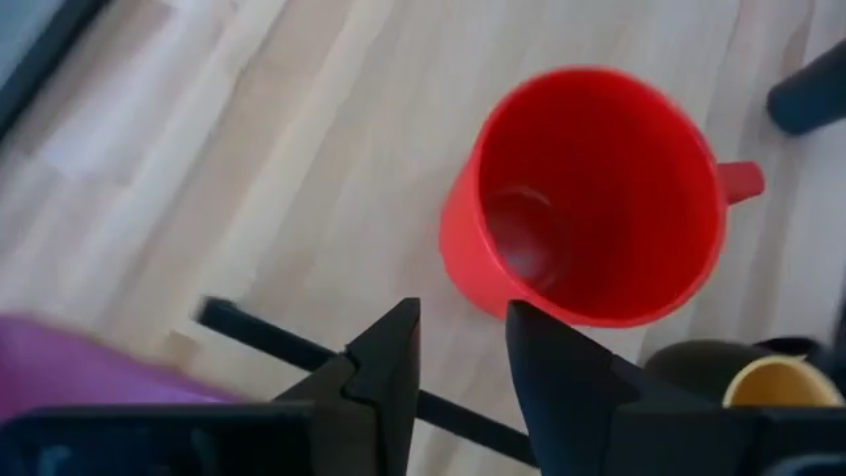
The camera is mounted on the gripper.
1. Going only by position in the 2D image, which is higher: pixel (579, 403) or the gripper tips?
the gripper tips
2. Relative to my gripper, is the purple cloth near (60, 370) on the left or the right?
left
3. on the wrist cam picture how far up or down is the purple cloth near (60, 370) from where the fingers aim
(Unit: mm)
down 135 mm
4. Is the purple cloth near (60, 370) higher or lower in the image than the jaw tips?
lower
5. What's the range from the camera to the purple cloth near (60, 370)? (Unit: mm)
roughly 304 mm
